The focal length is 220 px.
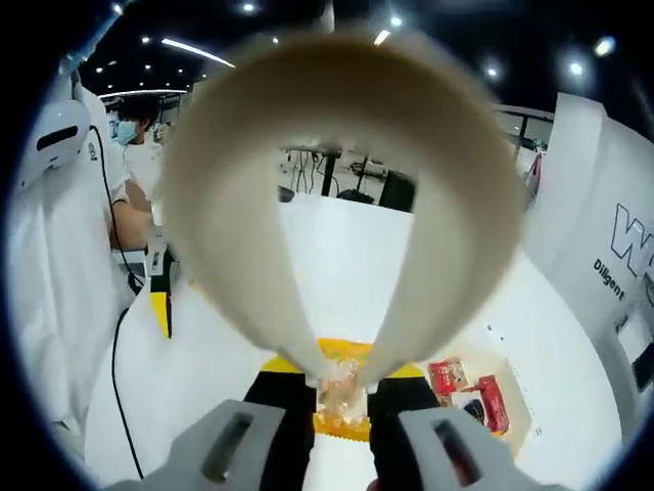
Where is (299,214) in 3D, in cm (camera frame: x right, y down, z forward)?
(-9.2, -9.7, 50.7)

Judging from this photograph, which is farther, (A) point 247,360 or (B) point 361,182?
(B) point 361,182

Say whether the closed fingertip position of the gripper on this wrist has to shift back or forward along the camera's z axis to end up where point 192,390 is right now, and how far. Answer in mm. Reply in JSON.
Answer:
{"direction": "forward", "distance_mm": 22}

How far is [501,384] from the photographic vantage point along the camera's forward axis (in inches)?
7.62

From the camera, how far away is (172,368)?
0.158 meters

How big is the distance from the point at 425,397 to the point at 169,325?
233 mm

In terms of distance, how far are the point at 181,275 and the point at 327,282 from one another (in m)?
0.235

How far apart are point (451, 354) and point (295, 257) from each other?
0.290m

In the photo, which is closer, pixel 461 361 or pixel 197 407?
pixel 197 407

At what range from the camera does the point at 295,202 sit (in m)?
0.568

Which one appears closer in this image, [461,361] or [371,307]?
[461,361]

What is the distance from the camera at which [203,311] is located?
0.234 meters

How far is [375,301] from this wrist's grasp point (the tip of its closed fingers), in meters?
0.200

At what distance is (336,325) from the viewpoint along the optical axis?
0.270m

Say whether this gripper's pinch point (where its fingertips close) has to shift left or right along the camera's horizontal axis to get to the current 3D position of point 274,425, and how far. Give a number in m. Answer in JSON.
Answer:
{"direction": "left", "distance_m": 0.029}

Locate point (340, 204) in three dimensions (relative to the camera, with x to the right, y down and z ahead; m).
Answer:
(0.008, -0.147, 0.617)

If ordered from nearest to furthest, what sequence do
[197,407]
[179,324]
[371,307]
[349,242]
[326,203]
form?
[197,407], [179,324], [371,307], [349,242], [326,203]

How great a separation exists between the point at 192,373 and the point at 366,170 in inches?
149.95

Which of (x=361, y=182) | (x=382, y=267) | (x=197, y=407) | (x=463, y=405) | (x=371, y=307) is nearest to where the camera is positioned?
(x=197, y=407)

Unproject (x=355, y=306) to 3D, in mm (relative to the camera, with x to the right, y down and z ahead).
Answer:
(25, 75, 306)

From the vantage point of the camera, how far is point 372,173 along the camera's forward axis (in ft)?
11.608

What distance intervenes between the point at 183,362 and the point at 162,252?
0.131 metres

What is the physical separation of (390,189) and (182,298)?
106.44 inches

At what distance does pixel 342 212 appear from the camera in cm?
57.1

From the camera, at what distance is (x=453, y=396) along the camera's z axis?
0.178 m

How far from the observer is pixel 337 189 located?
9.442 feet

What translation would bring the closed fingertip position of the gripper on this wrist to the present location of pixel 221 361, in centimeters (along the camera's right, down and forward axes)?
(-13.8, 6.1, 6.1)
